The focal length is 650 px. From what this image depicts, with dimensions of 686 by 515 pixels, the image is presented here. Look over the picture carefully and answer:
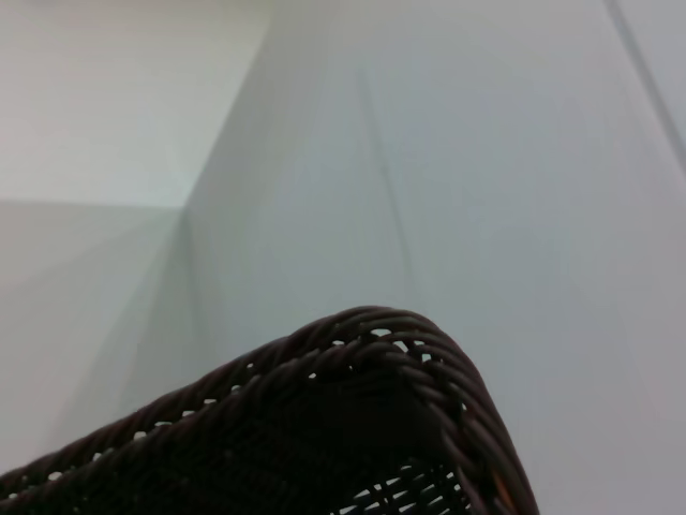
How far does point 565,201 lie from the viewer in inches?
24.07

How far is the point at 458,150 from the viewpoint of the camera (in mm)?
737

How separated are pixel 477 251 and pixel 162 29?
824mm

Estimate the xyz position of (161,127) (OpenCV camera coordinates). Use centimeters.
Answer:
(-34.8, -24.3, 120.1)

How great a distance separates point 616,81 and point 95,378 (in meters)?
0.936

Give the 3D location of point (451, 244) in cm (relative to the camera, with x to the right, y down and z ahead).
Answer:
(11.2, -1.6, 71.4)

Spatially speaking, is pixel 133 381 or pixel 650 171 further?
pixel 133 381

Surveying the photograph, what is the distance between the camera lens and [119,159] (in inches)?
46.61

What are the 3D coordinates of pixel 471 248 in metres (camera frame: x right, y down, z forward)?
(0.129, -0.011, 0.691)

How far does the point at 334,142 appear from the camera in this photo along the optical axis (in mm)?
936

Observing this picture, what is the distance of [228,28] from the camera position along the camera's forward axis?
1233mm

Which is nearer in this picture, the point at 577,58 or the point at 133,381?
the point at 577,58

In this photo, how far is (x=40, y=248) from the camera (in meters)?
1.129

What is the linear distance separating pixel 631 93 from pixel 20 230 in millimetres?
981

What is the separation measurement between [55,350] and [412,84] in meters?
0.749

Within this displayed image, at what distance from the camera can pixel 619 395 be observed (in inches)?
21.17

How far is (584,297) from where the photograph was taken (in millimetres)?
577

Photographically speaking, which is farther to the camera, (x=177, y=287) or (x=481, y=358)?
(x=177, y=287)

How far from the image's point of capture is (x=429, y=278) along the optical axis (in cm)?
73.2

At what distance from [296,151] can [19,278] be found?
525 mm

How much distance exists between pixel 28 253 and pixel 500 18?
0.857 m
